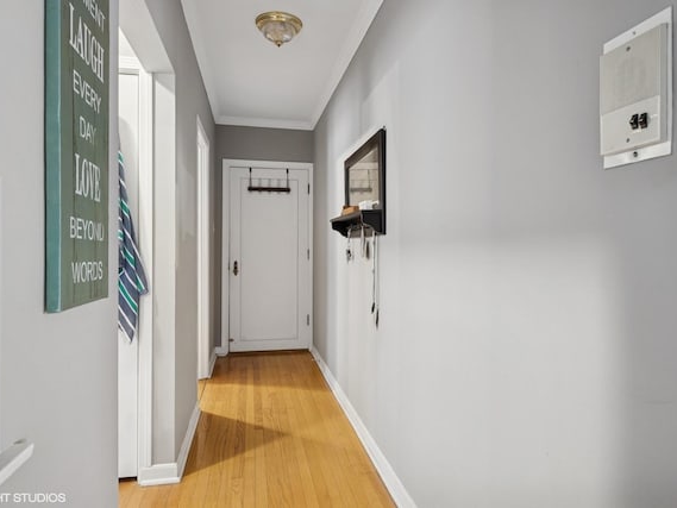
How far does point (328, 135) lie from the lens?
13.1 feet

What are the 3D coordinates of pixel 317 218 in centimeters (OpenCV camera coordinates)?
(-22, -37, 473)

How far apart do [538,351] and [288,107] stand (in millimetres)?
3829

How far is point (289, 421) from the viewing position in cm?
310

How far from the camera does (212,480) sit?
7.73 feet

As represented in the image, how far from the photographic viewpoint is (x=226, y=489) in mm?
2261

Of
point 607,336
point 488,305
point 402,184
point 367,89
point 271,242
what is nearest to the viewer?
point 607,336

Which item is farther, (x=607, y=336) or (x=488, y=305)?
(x=488, y=305)

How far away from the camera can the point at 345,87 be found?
3336 millimetres

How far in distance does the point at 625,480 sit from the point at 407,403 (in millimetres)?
1215

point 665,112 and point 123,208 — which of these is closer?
point 665,112

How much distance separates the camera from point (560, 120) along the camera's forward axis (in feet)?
3.49

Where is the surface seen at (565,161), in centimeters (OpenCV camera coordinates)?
(53, -22, 104)

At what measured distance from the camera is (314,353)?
188 inches

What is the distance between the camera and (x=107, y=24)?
4.01 feet

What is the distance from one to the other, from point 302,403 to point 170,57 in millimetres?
2494

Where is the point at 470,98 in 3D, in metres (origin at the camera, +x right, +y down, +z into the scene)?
(0.44, -0.51, 1.48)

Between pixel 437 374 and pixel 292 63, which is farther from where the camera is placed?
pixel 292 63

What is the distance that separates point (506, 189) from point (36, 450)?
126cm

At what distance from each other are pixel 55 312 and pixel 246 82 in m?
3.27

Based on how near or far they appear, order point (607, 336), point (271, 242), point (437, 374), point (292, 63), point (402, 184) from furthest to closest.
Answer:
point (271, 242)
point (292, 63)
point (402, 184)
point (437, 374)
point (607, 336)

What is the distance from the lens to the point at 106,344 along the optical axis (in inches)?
50.3

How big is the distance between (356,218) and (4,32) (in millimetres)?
1859
